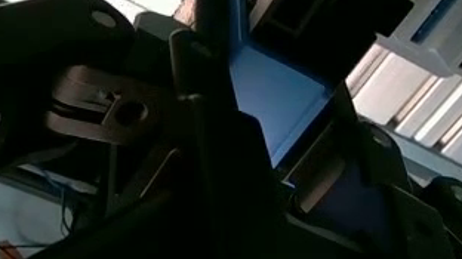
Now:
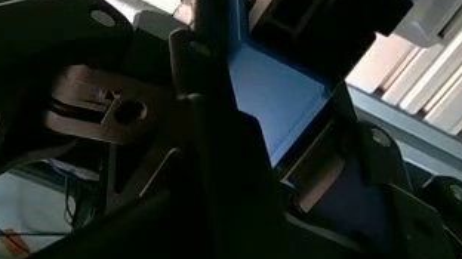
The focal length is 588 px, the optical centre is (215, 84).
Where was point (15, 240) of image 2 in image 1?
[11, 252]
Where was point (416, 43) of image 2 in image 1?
[434, 72]
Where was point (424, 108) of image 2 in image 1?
[441, 140]
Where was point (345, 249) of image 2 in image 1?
on the gripper
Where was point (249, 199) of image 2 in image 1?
on the gripper
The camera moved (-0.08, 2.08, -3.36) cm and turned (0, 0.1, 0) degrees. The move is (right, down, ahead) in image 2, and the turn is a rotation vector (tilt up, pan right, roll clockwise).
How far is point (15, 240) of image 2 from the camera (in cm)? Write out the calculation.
In image 1: (11, 252)
Lens distortion: small
Without the rotation = (11, 252) rotated by (0, -0.1, 0) degrees = (10, 252)
Shift in y = 252 - 240 = 12 px
Pixels from centre = 252 - 84 = 168 px
Depth = (focal length * move down - pixels from centre * move ahead) / shift = (588 * 2.08 - 168 * (-3.36)) / 12 = (1223.04 - (-564.48)) / 12 = 1787.52 / 12 = 149.0 cm
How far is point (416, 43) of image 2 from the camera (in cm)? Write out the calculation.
In image 1: (434, 72)
Lens distortion: small
Without the rotation = (434, 72) rotated by (0, -0.1, 0) degrees = (433, 72)
Shift in y = 72 - 43 = 29 px
Pixels from centre = 72 - 84 = -12 px
Depth = (focal length * move down - pixels from centre * move ahead) / shift = (588 * 2.08 - (-12) * (-3.36)) / 29 = (1223.04 - 40.32) / 29 = 1182.72 / 29 = 40.8 cm
